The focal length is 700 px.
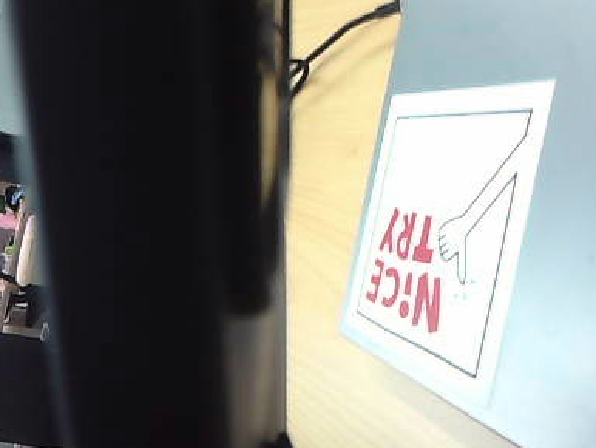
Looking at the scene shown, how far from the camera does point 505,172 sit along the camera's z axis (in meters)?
0.20

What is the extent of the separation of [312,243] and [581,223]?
0.692 ft

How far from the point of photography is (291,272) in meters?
0.39

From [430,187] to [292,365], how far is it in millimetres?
165

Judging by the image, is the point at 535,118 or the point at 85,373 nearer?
the point at 85,373

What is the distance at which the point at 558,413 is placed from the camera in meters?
0.17

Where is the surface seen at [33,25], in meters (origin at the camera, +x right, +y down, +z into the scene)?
(-0.018, -0.013, 0.047)

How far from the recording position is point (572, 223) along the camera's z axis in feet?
0.57

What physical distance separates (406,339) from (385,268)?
0.101 ft

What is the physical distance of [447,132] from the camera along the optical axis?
0.23m

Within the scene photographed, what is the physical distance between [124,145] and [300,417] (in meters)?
0.31

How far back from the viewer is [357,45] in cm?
36.3

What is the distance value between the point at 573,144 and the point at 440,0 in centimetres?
9.6

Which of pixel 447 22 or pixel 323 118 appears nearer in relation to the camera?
pixel 447 22

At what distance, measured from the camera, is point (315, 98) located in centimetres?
40.6

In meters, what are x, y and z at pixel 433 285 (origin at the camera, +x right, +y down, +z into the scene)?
(0.043, 0.019, 0.224)

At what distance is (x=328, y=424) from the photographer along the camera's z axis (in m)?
0.32

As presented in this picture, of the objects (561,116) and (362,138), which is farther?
(362,138)

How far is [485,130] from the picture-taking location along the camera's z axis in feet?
0.69

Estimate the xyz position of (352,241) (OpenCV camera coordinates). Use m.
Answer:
(0.026, 0.008, 0.329)

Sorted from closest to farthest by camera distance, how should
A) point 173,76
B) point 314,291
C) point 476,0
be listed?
point 173,76 < point 476,0 < point 314,291

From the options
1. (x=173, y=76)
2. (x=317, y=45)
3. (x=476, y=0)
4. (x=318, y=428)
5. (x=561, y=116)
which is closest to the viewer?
(x=173, y=76)

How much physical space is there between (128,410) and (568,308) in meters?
0.14
